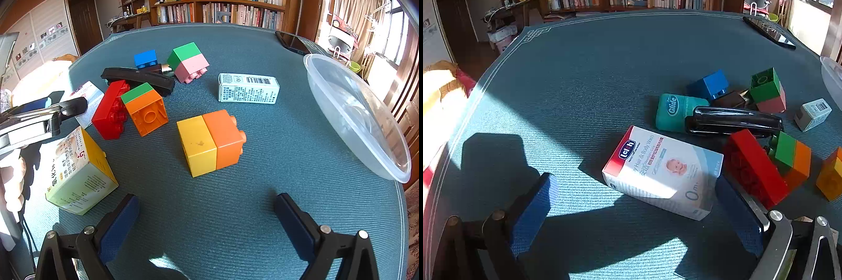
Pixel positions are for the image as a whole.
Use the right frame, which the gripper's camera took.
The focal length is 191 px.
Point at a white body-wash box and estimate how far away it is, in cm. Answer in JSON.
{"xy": [664, 171], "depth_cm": 11.9}
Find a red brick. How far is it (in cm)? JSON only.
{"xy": [752, 167], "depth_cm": 10.9}
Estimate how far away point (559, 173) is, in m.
0.145
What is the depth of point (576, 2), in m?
1.336
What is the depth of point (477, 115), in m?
0.202
